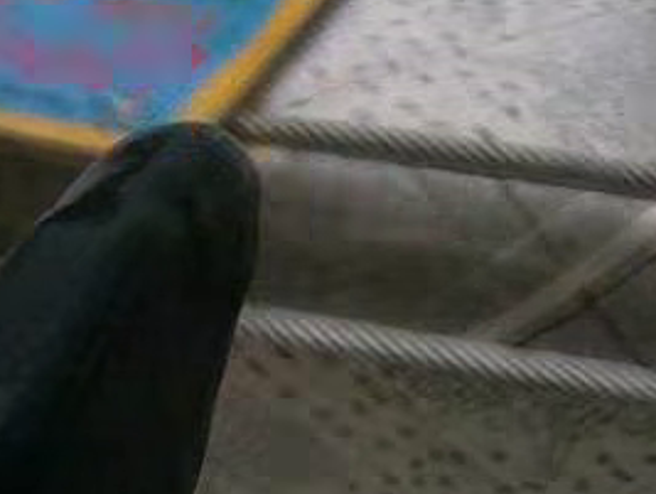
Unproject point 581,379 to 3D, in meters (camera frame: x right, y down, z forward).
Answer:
(0.087, 0.046, 0.346)

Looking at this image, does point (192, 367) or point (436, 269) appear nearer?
point (192, 367)

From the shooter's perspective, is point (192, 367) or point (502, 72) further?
point (502, 72)

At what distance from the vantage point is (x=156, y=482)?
82 millimetres

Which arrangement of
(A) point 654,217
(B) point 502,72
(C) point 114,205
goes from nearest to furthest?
(C) point 114,205 < (A) point 654,217 < (B) point 502,72

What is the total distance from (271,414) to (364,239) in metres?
0.086

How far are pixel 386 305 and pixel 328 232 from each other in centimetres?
3.3

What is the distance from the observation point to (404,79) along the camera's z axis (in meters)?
0.387

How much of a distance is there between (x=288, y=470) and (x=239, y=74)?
159mm

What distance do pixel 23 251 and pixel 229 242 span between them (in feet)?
0.079

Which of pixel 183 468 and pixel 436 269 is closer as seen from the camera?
pixel 183 468

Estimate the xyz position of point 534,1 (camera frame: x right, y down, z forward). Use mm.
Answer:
(91, -109, 433)

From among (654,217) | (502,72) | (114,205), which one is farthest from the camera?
(502,72)

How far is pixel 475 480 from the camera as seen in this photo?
39.6 cm

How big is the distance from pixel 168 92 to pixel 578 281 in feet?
0.513

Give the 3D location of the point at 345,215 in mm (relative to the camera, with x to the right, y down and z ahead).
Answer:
(7, -11, 354)

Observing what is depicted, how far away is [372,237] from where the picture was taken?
13.90 inches

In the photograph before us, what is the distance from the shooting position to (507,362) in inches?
13.84

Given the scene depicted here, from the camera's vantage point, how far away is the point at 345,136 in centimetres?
35.5

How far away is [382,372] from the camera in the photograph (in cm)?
37.1

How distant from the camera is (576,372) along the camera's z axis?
34.6 cm

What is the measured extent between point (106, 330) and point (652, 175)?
11.50 inches

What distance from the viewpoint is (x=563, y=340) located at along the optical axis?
0.346 m
